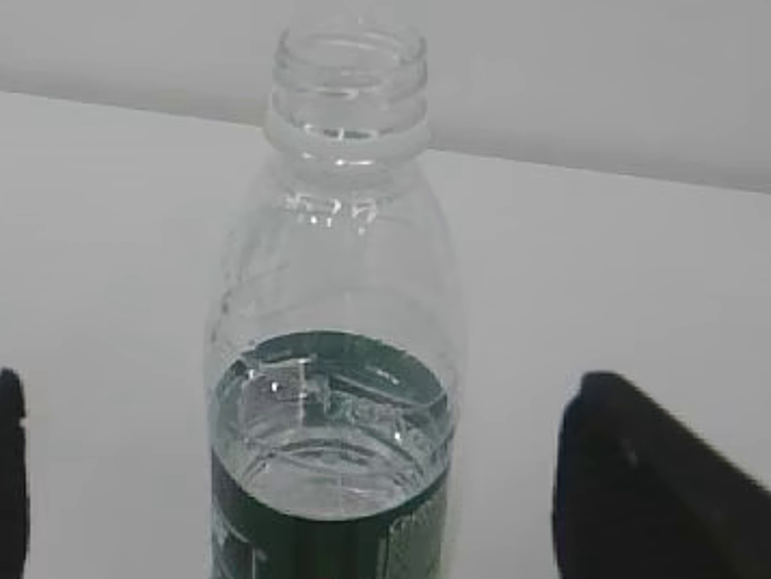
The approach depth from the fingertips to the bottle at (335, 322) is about 8.7cm.
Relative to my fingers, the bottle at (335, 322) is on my right.
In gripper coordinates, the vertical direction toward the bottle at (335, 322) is down.
